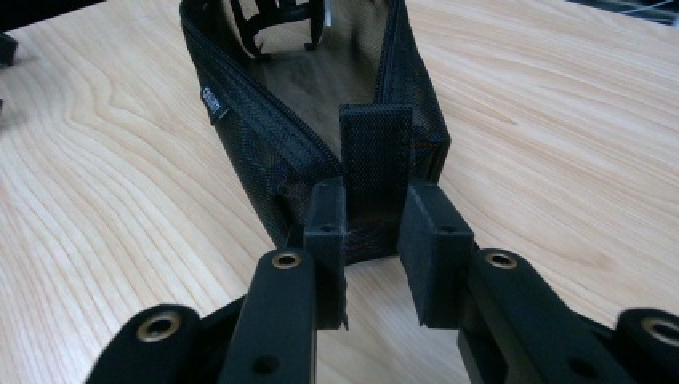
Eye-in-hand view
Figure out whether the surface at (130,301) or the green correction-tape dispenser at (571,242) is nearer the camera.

There isn't a green correction-tape dispenser in this view.

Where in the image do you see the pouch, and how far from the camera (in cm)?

(265,135), 11 centimeters

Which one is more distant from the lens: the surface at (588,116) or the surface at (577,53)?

It would be the surface at (577,53).

